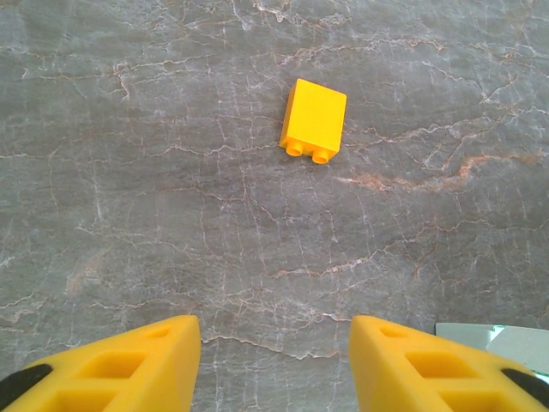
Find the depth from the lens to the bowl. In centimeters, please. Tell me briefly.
No bowl in view, so I can't say.

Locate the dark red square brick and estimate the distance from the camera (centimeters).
This image doesn't seem to have a dark red square brick in it.

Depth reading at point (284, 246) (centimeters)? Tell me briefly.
That's 18.5 cm.

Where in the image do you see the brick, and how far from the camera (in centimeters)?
(315, 120), 19.0 cm

